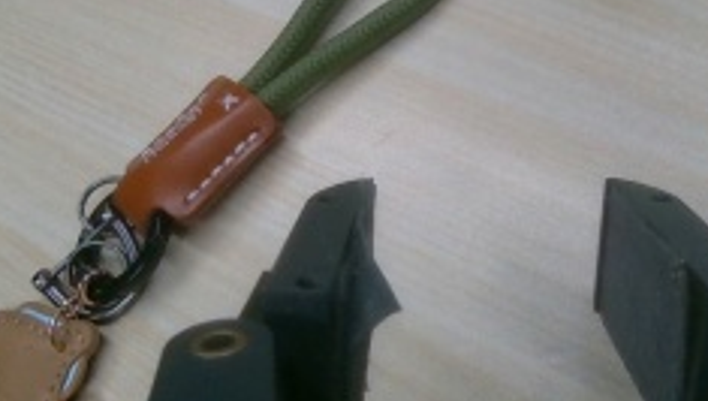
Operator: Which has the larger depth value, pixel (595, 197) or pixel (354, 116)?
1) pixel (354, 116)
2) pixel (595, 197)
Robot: 1
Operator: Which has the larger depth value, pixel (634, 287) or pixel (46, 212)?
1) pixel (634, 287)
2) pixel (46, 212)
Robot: 2
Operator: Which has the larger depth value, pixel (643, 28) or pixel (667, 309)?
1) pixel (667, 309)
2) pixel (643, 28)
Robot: 2
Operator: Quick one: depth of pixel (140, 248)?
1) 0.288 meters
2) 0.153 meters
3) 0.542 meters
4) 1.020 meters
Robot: 2
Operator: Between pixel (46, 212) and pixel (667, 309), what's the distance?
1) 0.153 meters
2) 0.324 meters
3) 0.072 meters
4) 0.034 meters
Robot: 1
